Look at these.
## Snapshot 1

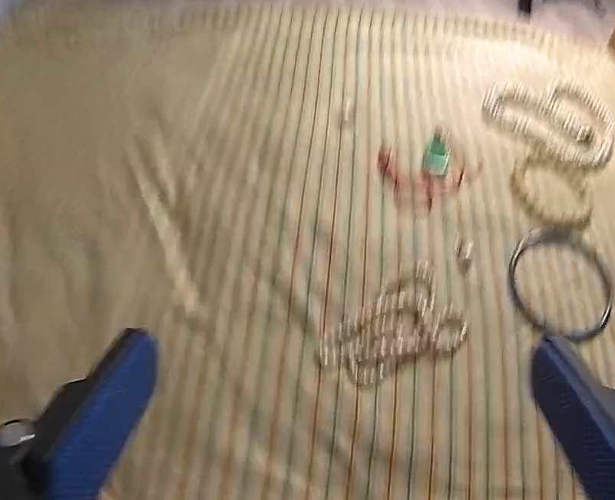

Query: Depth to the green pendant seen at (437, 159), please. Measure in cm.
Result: About 29.6 cm
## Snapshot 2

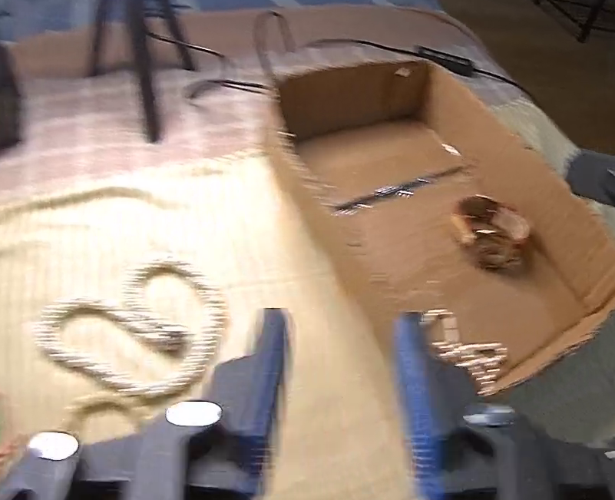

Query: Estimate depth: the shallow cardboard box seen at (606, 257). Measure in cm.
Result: About 29.0 cm
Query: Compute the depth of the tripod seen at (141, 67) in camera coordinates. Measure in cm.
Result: About 35.5 cm
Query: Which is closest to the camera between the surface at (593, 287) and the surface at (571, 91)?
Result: The surface at (593, 287)
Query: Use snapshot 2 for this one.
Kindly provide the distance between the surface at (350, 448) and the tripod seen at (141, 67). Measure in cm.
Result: About 32.4 cm
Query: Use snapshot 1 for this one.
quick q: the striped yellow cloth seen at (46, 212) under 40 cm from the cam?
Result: Yes
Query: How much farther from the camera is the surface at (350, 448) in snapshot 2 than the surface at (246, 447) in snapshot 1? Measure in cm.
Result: 4.2 cm
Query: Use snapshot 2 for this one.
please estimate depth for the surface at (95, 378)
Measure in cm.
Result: About 25.1 cm
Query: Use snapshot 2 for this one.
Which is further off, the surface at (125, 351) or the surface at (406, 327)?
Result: The surface at (125, 351)
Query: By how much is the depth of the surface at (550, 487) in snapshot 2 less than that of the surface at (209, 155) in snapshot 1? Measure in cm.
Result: 23.0 cm
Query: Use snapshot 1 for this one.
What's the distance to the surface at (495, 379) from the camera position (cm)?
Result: About 22.4 cm
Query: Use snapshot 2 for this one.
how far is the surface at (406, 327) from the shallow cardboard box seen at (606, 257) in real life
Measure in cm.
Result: About 25.7 cm
